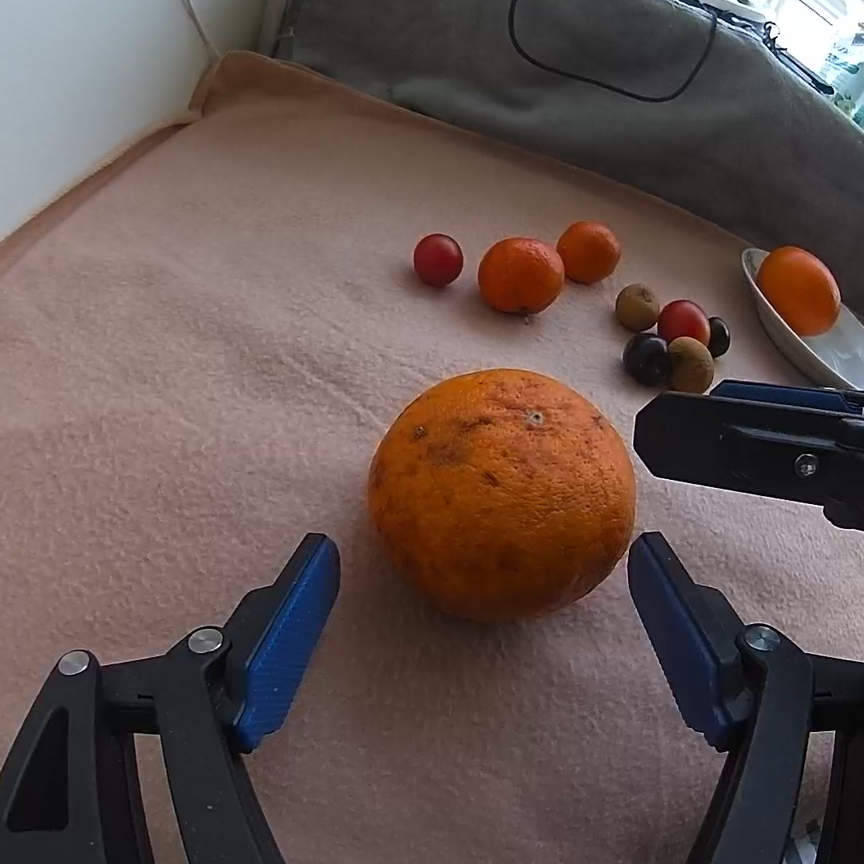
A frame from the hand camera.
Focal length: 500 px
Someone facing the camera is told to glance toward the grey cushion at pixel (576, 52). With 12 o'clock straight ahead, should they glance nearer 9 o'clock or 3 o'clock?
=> 9 o'clock
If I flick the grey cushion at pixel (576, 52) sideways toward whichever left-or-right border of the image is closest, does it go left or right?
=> Right
